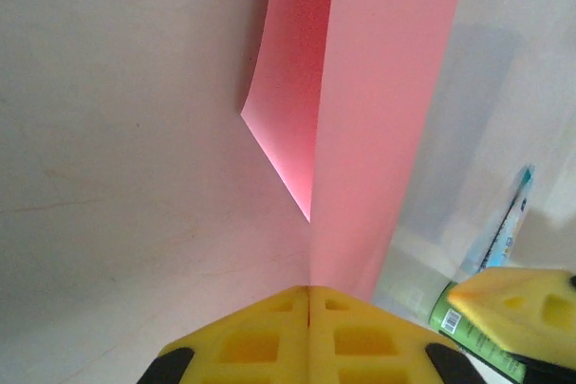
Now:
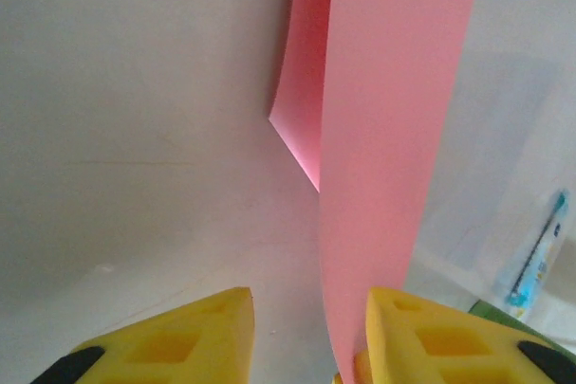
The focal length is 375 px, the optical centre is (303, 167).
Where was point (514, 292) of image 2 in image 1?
[483, 268]
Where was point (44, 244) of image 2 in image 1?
out of view
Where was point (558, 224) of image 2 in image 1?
[524, 199]
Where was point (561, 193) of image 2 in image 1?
[527, 170]
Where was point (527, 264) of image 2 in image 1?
[494, 239]
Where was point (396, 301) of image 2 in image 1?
on the gripper
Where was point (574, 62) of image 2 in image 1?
[543, 36]
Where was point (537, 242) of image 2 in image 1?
[504, 217]
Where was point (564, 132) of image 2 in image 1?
[531, 108]
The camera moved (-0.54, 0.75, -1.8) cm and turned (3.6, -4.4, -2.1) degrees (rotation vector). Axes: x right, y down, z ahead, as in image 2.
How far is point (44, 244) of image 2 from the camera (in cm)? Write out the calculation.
Same point in image 1: out of view, so can't triangulate
Depth ≈ 8.3 cm
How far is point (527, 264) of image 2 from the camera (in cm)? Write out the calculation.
Same point in image 1: (494, 239)
Lens distortion: small
Without the rotation = (494, 239) rotated by (-3.6, 4.4, 2.1) degrees = (532, 275)
Parallax in y = 275 − 264 = 11 px
Pixels from centre = 275 − 167 = 108 px
Depth = (focal length × move down − pixels from centre × move ahead) / parallax = (375 × 0.75 − 108 × (-1.8)) / 11 = (281.25 − (-194.4)) / 11 = 475.65 / 11 = 43.2 cm
